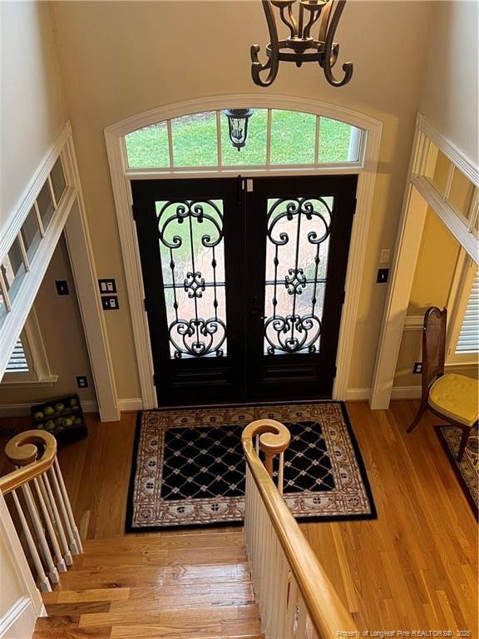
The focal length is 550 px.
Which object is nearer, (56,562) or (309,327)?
(56,562)

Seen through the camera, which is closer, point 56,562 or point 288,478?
point 56,562

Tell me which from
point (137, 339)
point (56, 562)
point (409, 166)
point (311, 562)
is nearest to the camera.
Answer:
point (311, 562)

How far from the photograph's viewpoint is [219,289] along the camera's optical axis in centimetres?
423

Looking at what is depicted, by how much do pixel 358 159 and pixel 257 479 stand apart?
2.41m

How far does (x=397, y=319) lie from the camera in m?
4.34

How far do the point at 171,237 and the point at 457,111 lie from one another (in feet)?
6.62

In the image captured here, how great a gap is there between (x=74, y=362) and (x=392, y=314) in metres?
2.58

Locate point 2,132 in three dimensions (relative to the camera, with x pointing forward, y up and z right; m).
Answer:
(2.32, 0.78, -1.00)

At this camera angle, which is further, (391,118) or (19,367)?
(19,367)

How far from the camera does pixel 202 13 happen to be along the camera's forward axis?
124 inches

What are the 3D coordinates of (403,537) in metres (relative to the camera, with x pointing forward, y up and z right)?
(3.78, -1.49, 1.12)

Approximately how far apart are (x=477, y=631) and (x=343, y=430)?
172cm

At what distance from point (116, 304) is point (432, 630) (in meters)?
2.99

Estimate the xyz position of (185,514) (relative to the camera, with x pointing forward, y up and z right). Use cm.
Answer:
(395, -140, -38)

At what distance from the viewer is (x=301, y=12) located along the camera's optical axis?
1.81 metres

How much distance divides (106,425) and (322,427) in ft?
5.96

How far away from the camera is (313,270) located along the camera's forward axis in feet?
13.8

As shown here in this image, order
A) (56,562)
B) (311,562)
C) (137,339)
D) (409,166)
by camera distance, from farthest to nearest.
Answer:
(137,339), (409,166), (56,562), (311,562)

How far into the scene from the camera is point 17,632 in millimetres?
2410

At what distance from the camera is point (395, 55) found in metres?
3.35

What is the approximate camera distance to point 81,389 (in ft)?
15.3

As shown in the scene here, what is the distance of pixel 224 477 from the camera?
13.7 ft
